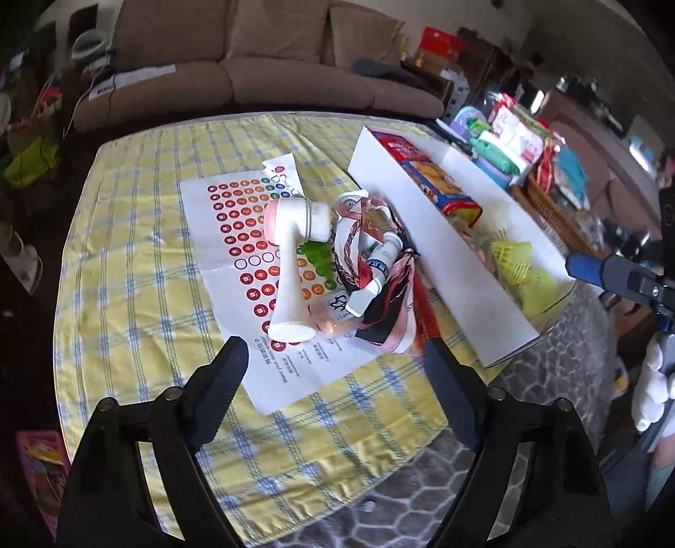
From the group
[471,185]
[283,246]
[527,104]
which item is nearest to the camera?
[283,246]

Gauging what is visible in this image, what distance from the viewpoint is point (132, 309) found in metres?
0.156

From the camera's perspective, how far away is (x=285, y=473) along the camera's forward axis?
0.124 meters

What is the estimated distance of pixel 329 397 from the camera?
16.4 cm

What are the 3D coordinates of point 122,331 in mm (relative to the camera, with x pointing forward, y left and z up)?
(143, 161, -45)

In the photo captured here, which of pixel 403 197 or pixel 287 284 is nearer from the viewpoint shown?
pixel 287 284

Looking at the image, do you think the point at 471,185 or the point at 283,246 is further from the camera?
the point at 471,185

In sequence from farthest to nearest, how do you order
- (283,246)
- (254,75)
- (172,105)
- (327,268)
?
(254,75) → (172,105) → (327,268) → (283,246)

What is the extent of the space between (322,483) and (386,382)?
0.089 meters

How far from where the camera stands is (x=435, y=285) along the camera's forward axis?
0.244 meters

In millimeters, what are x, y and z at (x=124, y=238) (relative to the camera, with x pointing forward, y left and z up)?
(188, 202, 32)

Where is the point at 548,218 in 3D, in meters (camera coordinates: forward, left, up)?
(0.485, -0.537, 0.134)

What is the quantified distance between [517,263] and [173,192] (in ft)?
1.276

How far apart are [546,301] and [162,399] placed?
36.1cm

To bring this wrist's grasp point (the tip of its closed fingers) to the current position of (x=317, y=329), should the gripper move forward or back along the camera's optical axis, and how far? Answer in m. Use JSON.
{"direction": "forward", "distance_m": 0.064}

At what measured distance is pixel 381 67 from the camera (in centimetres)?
106.6

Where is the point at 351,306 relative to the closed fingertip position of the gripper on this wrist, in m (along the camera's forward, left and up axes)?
(0.060, -0.012, 0.010)

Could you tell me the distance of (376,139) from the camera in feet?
0.881

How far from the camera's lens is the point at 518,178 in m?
0.542

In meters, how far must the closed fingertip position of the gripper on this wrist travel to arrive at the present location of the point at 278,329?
0.052

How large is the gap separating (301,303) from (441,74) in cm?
222.1

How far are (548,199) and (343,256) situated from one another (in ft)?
1.960

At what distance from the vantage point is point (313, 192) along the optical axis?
28.9 cm

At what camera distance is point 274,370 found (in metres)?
0.165

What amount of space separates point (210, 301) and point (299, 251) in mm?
92

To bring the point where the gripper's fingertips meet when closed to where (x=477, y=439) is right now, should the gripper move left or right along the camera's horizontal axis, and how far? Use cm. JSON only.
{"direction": "right", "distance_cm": 4.2}
